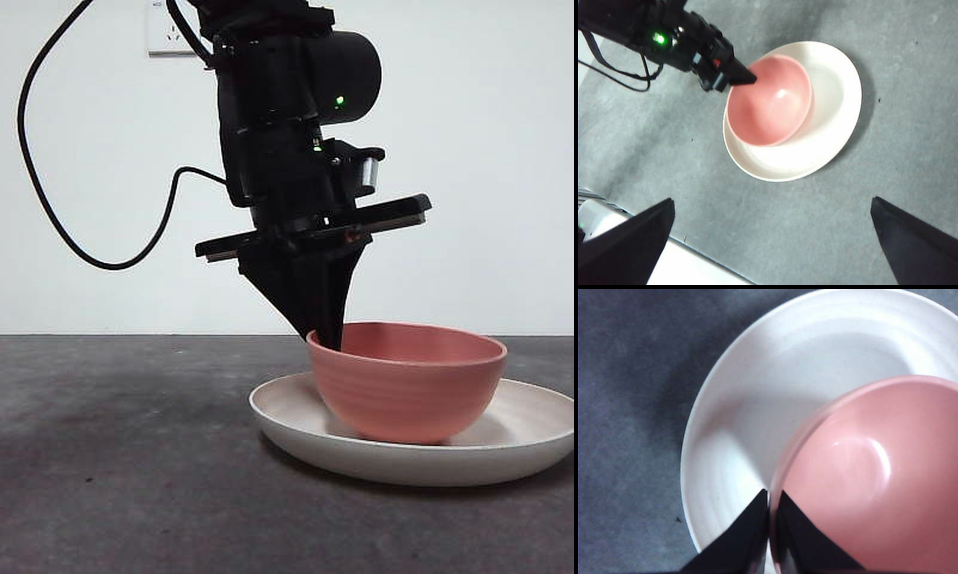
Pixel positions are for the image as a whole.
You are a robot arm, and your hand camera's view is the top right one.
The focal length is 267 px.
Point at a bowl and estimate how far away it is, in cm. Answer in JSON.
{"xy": [768, 101], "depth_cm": 39.1}
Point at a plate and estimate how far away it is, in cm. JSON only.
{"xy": [827, 113], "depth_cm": 34.8}
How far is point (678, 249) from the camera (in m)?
0.395
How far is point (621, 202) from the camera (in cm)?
49.1
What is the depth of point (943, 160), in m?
0.273
